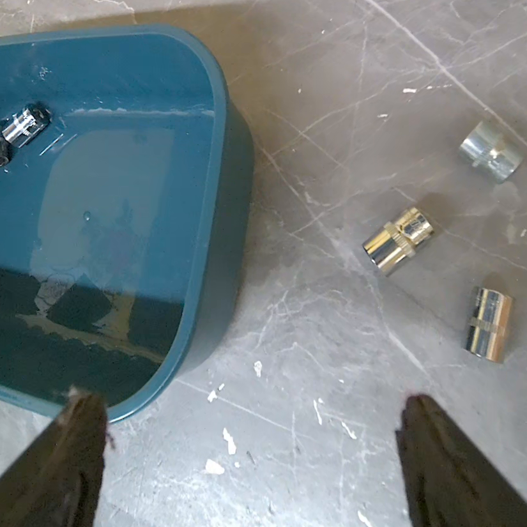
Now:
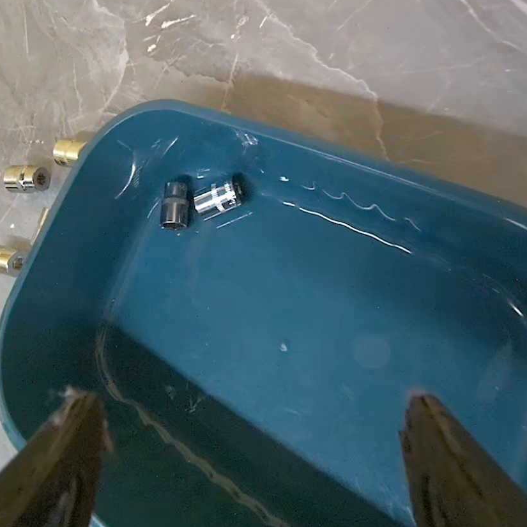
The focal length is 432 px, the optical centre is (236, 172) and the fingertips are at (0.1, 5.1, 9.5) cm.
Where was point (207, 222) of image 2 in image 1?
[22, 149]
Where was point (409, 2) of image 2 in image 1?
out of view
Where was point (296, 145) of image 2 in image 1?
[51, 39]
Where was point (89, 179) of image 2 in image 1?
out of view
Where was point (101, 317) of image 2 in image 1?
out of view
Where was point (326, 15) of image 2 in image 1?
out of view
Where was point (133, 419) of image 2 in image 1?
out of view
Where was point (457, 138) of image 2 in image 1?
[187, 21]
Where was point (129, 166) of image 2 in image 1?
out of view
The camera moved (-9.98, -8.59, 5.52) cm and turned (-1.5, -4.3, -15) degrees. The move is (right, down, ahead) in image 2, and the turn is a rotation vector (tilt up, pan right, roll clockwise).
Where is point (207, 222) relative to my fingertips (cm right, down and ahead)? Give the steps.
In image 1: (22, 149)
Lens distortion: small
Without the rotation = (22, 149) rotated by (1.5, 4.3, 15) degrees = (74, 90)
Parallax in x = 74 - 207 = -133 px
Pixels from centre = 74 - 236 = -162 px
Depth = (focal length * move right - pixels from centre * move ahead) / parallax = (432 * (-9.98) - (-162) * 5.52) / (-133) = (-4311.36 - (-894.24)) / (-133) = -3417.12 / (-133) = 25.7 cm
Right of the camera: about -1.8 cm
Down from the camera: about 2.8 cm
Offset = (right, down, depth) - fingertips = (-1.8, 2.8, 25.7) - (0.1, 5.1, 9.5) = (-1.9, -2.3, 16.2) cm
Between the fingers? no
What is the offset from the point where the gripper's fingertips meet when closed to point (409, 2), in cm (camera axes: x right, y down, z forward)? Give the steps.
In image 1: out of view, so can't triangulate
Estimated depth: about 26.0 cm
Right of the camera: about 10.4 cm
Down from the camera: about -9.6 cm
Offset = (right, down, depth) - fingertips = (10.4, -9.6, 26.0) - (0.1, 5.1, 9.5) = (10.3, -14.7, 16.5) cm
Between the fingers? no
